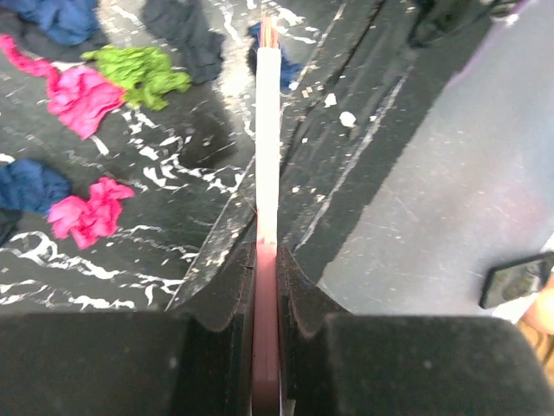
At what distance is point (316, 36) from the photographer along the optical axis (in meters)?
0.310

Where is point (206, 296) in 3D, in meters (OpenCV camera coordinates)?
(-0.016, 0.022, 0.087)

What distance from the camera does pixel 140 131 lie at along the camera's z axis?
0.287 meters

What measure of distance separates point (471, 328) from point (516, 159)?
0.544 metres

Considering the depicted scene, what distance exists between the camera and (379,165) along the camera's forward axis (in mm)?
387

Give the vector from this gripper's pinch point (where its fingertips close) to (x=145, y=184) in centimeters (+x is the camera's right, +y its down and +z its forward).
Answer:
(-11.0, -4.2, 15.5)

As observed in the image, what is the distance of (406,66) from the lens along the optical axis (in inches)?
13.92

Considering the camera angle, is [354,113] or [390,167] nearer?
[354,113]

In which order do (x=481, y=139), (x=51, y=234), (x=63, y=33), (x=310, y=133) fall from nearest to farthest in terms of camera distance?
(x=63, y=33)
(x=51, y=234)
(x=310, y=133)
(x=481, y=139)

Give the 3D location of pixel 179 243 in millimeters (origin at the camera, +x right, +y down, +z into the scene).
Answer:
(-90, 32, 337)

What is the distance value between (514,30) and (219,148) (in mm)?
367

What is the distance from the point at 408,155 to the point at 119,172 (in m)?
0.312

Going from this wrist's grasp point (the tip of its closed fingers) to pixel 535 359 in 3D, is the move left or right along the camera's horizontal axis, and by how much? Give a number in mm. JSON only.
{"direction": "right", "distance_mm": 27}

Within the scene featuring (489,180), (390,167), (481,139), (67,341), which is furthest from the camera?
(489,180)

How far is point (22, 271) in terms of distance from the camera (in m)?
0.294

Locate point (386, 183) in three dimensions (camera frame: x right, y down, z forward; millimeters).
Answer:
(137, -32, 400)

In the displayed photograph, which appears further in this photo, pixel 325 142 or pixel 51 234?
pixel 325 142

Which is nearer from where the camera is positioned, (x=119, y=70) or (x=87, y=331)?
(x=87, y=331)

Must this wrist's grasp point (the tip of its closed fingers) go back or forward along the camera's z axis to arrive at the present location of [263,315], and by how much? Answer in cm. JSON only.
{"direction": "back", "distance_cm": 4.3}

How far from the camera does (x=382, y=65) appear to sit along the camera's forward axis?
13.59 inches

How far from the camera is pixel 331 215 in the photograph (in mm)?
388

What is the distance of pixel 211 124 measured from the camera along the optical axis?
1.003 ft

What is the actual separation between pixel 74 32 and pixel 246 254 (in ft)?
0.705

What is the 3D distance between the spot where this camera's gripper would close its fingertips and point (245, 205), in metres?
0.203

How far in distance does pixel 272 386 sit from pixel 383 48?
0.343 m

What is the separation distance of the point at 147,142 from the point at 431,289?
44.2 cm

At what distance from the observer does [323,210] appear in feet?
1.256
